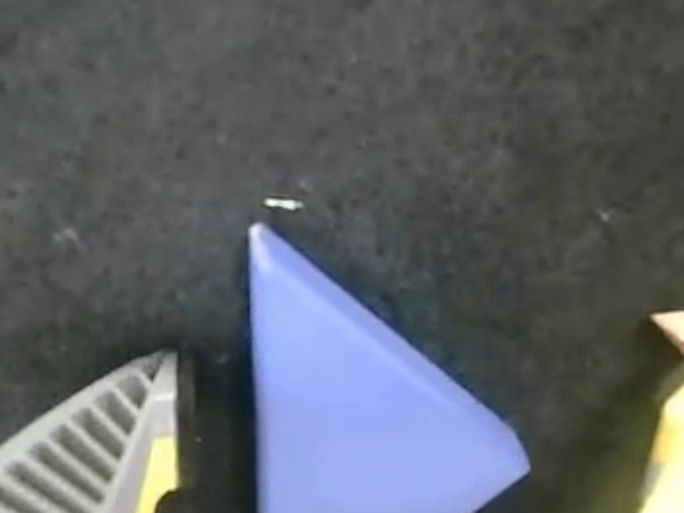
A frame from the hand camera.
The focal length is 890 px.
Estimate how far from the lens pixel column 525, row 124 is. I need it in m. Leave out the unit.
0.134

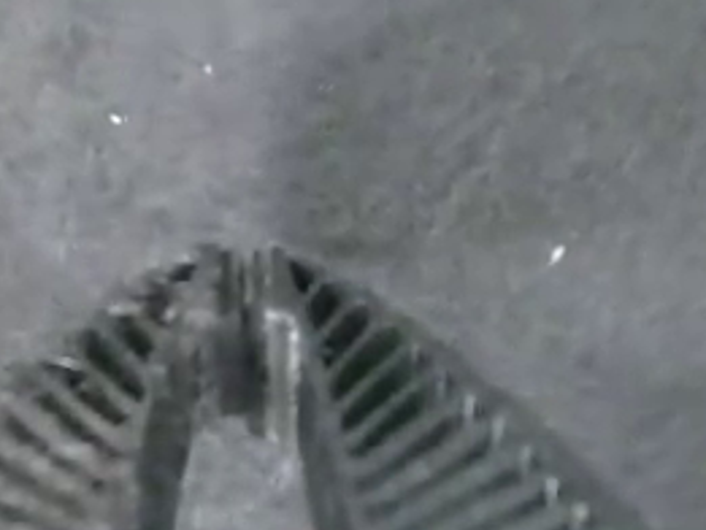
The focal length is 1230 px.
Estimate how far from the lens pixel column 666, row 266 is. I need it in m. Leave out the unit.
0.133

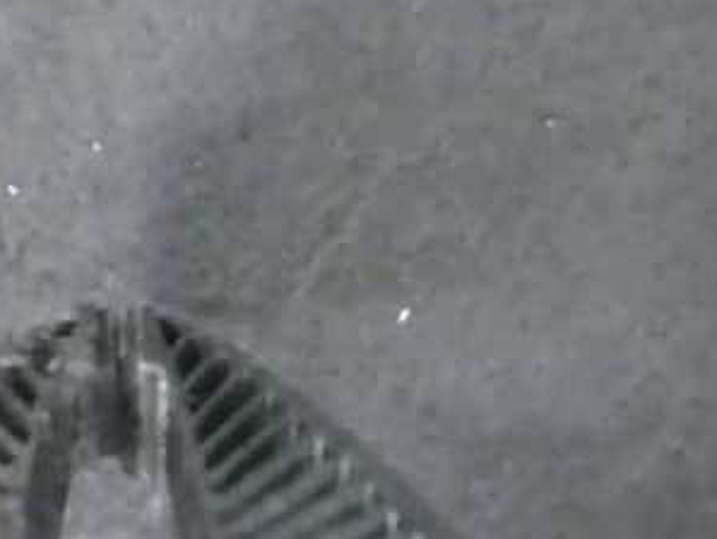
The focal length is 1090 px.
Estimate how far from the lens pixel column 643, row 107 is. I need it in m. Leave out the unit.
0.128

